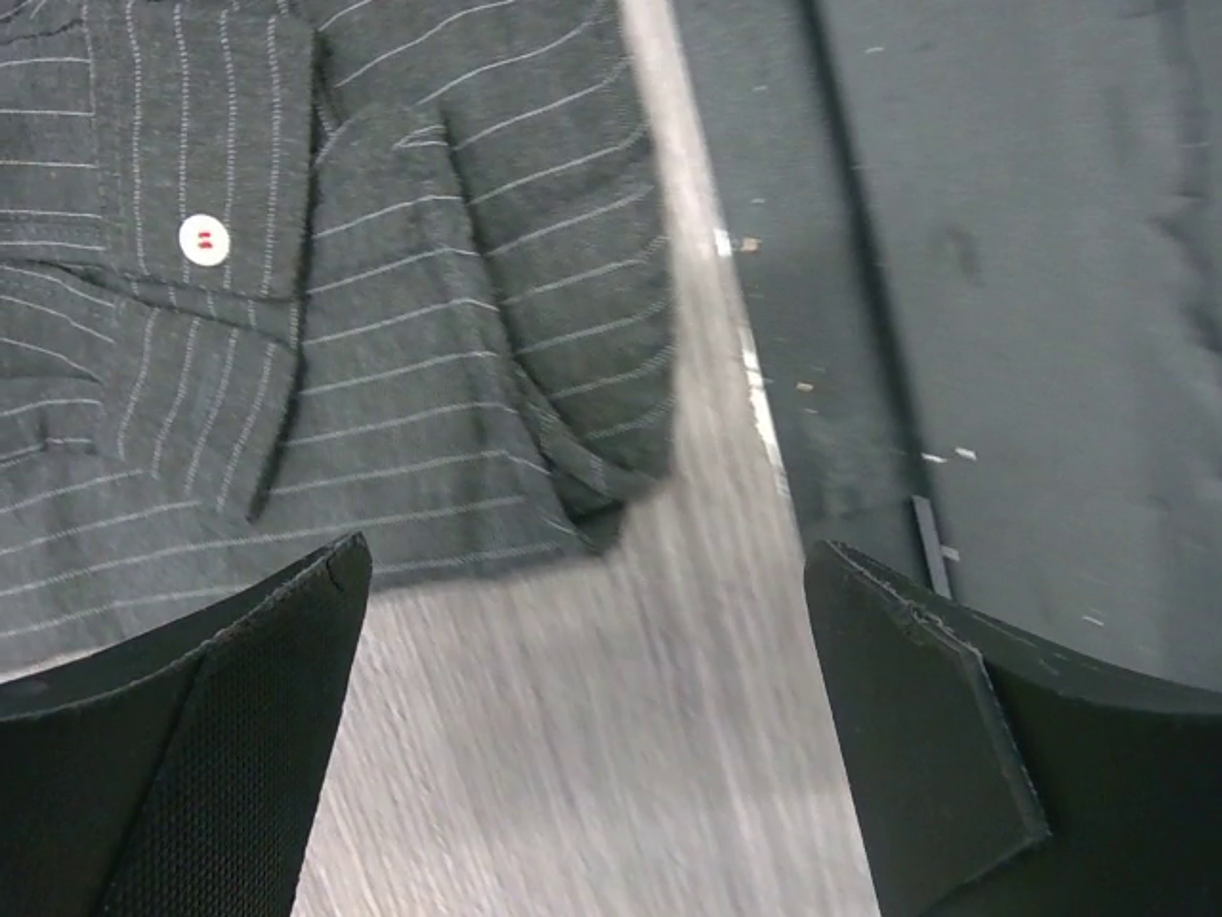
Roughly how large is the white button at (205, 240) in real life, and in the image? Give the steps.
Actual span: about 1.2 cm
Endpoints: (205, 214), (205, 266)
Span in the image = 266 - 214 = 52 px
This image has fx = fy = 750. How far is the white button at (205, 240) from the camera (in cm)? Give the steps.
Depth = focal length * actual span / span in the image = 750 * 1.2 / 52 = 17.3 cm
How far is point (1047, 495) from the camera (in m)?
0.16
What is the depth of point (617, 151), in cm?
16.1
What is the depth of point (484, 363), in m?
0.17
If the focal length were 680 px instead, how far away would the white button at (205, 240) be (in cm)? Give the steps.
Depth = focal length * actual span / span in the image = 680 * 1.2 / 52 = 15.7 cm
